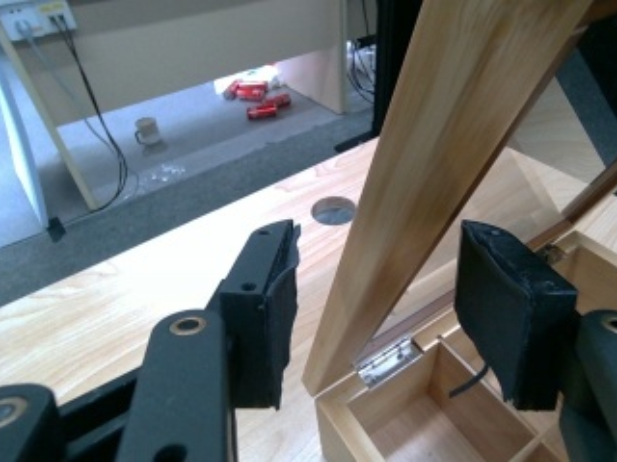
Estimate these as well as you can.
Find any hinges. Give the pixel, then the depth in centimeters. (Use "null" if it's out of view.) <386, 359>, 23 centimeters
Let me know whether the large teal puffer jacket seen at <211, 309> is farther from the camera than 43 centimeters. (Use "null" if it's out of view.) null
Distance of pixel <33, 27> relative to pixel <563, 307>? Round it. Straight line: 150 centimeters.
